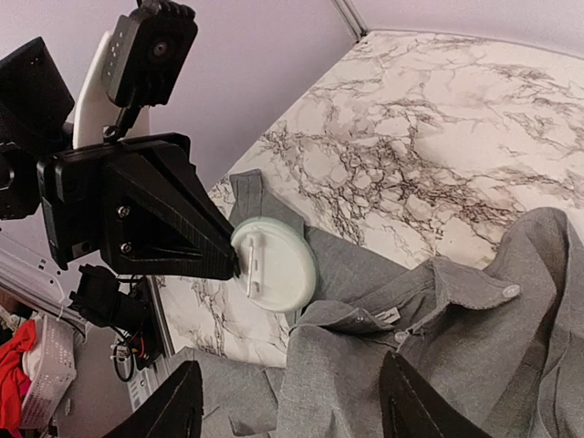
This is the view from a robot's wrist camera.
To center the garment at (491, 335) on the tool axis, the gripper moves 121 millimetres right and 41 millimetres down.
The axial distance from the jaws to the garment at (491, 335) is 42 millimetres.
